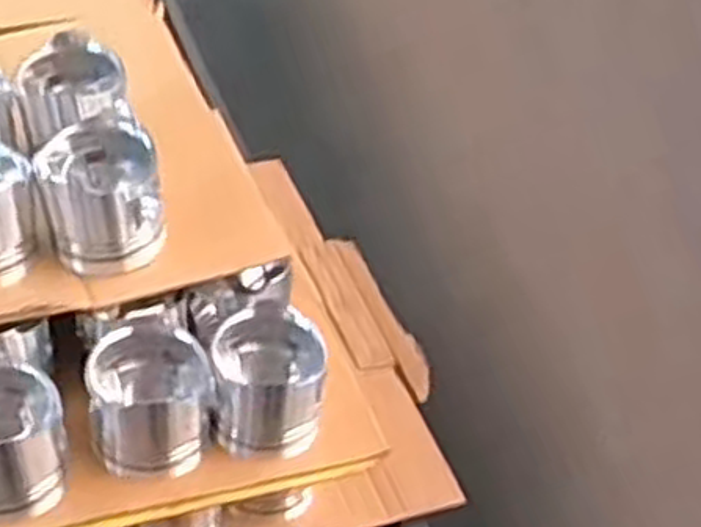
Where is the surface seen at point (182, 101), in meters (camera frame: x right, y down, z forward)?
(-0.164, -0.155, 1.004)

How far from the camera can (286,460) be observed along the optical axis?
79.4cm

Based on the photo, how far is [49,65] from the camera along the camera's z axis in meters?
0.874

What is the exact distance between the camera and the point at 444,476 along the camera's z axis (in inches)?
35.29

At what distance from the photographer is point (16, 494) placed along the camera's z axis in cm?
70.1

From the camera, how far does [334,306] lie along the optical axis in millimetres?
1060

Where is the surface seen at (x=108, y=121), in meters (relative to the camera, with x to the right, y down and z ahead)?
(-0.179, -0.103, 0.759)

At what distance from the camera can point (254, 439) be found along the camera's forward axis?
77.7cm

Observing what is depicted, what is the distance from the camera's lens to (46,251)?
2.553 ft

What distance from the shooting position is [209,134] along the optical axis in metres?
1.016

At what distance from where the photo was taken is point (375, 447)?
803 millimetres

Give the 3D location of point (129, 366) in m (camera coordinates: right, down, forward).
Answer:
(-0.169, 0.079, 0.768)

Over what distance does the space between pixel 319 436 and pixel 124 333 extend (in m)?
0.179

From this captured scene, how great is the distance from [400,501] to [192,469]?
20.2cm
